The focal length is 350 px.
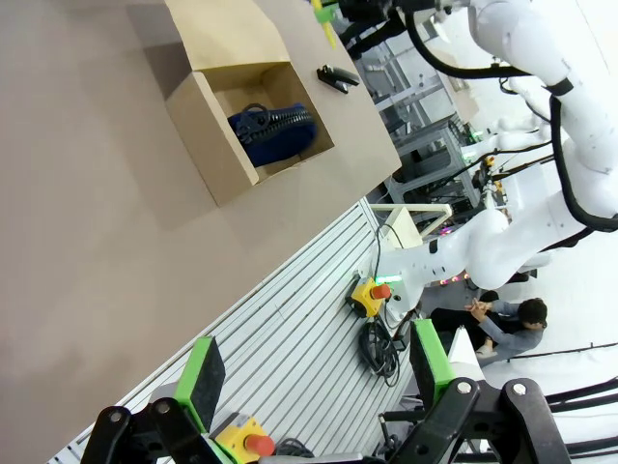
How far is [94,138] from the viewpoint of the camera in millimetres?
377

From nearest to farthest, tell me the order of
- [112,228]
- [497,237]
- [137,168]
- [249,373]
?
[112,228], [137,168], [249,373], [497,237]

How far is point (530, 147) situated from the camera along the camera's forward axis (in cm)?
202.3

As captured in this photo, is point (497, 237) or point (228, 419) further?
point (497, 237)

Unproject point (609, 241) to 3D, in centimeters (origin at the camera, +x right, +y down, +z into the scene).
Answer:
(263.2, 3.3, 228.3)

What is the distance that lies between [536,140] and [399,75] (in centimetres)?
222.3

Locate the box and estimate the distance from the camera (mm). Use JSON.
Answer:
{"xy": [204, 120], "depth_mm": 447}

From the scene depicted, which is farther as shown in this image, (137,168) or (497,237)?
(497,237)

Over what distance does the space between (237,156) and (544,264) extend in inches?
119.24

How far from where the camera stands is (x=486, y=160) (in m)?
2.576

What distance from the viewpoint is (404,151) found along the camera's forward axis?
8.546 ft

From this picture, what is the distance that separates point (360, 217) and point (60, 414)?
0.912 metres

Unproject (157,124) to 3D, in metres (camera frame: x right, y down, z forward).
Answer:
(-0.219, -0.162, 0.454)

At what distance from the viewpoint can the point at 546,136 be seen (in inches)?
75.32

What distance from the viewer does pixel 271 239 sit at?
57.4 centimetres

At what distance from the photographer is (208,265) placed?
470 mm

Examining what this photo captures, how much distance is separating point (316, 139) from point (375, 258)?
50.9 cm

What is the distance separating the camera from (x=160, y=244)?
1.388 feet
